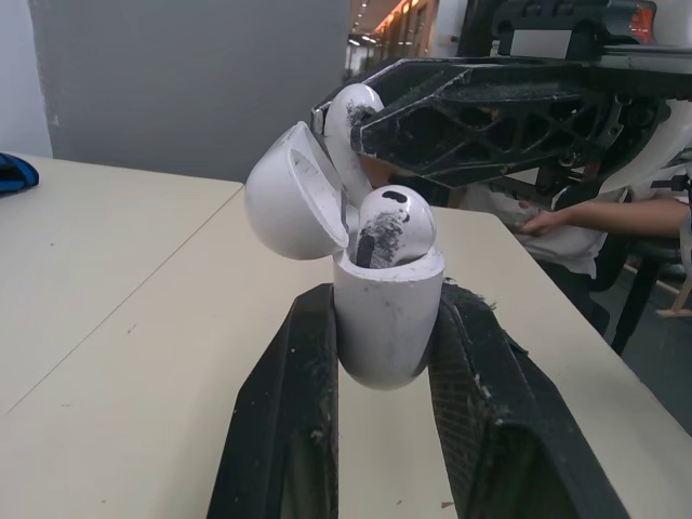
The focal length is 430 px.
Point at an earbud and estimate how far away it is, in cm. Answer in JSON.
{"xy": [397, 229], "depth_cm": 7.3}
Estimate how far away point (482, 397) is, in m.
0.061
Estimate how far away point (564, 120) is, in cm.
10.8
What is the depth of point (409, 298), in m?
0.072
